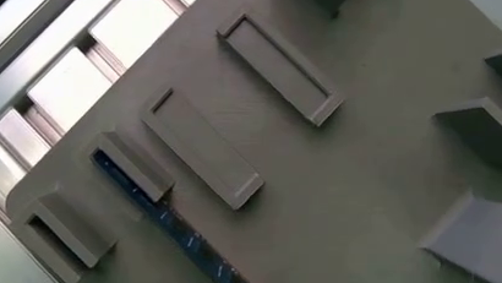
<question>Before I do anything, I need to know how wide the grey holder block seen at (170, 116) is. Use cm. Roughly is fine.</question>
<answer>roughly 2cm</answer>
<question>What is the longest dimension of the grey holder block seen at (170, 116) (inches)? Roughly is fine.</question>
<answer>2in or so.</answer>
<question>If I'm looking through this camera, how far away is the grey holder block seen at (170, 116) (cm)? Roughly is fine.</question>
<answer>About 20cm.</answer>
